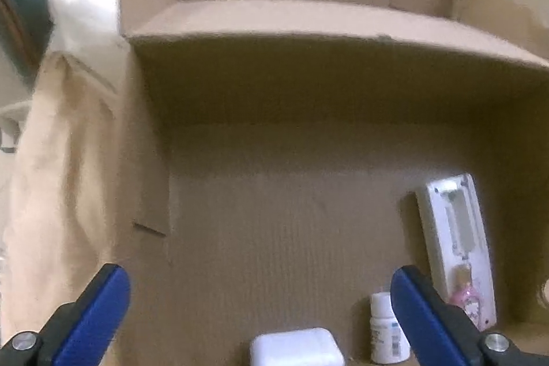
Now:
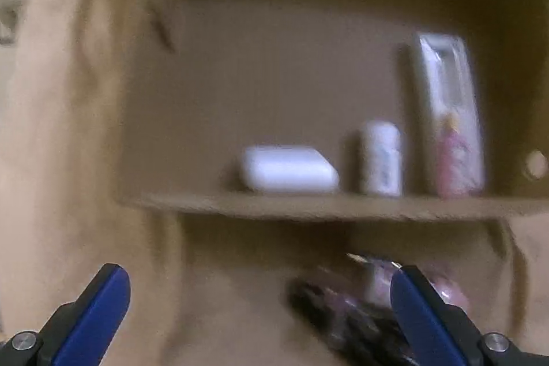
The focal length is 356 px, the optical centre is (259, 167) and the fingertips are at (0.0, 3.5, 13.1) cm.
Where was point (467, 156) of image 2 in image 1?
[480, 306]
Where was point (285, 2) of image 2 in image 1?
[280, 164]
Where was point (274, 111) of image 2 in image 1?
[278, 292]
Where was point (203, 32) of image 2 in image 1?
[196, 210]
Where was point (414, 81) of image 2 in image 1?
[424, 234]
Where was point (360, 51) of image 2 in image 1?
[364, 208]
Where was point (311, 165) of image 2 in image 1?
[319, 349]
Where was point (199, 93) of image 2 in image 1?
[198, 279]
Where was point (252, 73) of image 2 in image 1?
[251, 253]
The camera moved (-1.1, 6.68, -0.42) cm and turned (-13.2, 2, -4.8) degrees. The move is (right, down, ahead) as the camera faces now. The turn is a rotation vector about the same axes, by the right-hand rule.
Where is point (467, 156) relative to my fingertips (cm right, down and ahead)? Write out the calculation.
Same point in image 1: (480, 306)
Lens distortion: too large to triangulate
Depth ≈ 23.5 cm
Right of the camera ≈ 15.6 cm
Down from the camera ≈ -0.9 cm
Offset = (right, down, depth) - fingertips = (15.6, -0.9, 23.5) - (0.0, 3.5, 13.1) = (15.6, -4.4, 10.4) cm
Between the fingers? no
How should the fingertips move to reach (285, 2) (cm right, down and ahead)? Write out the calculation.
Same point in image 1: (280, 164)
Lens distortion: too large to triangulate
Depth ≈ 24.7 cm
Right of the camera ≈ 1.9 cm
Down from the camera ≈ -12.5 cm
Offset = (right, down, depth) - fingertips = (1.9, -12.5, 24.7) - (0.0, 3.5, 13.1) = (1.9, -16.0, 11.6) cm
Between the fingers? no
